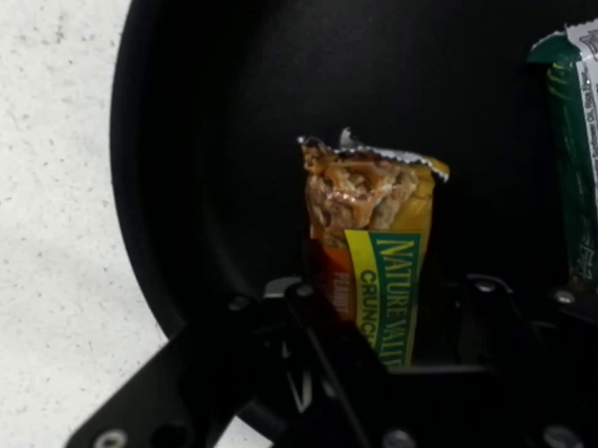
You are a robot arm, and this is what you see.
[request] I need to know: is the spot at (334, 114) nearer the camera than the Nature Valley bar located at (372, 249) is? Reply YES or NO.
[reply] NO
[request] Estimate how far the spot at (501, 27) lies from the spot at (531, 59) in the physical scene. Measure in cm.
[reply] 1.8
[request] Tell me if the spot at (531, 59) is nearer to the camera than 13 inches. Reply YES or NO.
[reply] YES
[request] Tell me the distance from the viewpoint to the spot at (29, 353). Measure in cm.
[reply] 26.8
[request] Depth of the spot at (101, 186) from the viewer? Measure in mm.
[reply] 225
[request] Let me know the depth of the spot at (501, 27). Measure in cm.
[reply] 18.6
